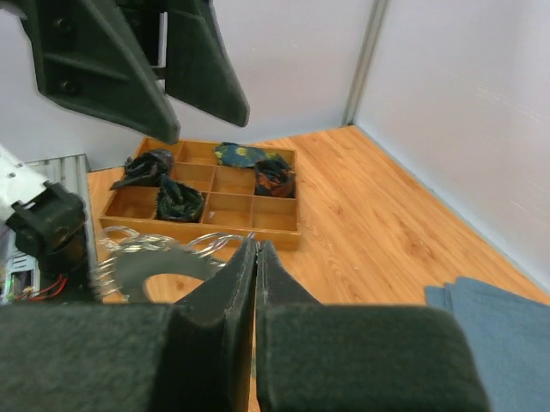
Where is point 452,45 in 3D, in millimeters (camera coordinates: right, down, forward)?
(368, -325, 676)

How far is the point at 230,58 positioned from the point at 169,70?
1.910ft

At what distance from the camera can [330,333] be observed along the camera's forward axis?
0.032 metres

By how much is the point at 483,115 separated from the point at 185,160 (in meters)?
0.624

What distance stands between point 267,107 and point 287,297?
2.745 ft

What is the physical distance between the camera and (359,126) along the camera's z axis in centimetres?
98.6

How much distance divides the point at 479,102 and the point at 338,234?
15.06 inches

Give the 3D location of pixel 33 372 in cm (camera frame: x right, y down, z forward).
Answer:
(-2.1, 1.5, 2.9)

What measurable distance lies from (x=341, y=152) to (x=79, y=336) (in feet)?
2.856

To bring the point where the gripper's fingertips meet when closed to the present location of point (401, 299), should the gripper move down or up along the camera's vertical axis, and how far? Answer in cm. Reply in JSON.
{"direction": "down", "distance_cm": 14.1}

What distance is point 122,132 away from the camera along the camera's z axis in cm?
76.2

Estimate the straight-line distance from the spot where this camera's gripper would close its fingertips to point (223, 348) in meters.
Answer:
0.099

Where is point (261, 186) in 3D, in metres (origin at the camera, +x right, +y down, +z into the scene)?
(-0.020, -0.033, 0.639)

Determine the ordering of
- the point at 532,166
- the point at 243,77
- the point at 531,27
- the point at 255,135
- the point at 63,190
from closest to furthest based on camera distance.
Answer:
the point at 63,190
the point at 531,27
the point at 532,166
the point at 243,77
the point at 255,135

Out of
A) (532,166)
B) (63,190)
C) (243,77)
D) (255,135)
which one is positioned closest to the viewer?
(63,190)

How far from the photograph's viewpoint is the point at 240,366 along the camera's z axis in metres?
0.066

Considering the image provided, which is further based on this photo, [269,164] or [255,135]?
[255,135]

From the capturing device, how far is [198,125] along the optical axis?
2.685ft

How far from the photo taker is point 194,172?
2.286 feet

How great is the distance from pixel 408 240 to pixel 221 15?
59.5 centimetres

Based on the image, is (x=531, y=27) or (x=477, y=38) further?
(x=477, y=38)

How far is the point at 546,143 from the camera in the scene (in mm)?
566

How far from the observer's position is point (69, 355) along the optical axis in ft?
0.099

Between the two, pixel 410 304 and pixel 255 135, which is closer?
pixel 410 304

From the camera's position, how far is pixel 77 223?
469 millimetres

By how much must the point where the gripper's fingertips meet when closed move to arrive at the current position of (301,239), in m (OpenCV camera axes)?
(0.061, 0.049, 0.484)

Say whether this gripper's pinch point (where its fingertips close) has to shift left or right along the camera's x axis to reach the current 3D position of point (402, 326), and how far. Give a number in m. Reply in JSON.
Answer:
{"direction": "right", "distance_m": 0.019}
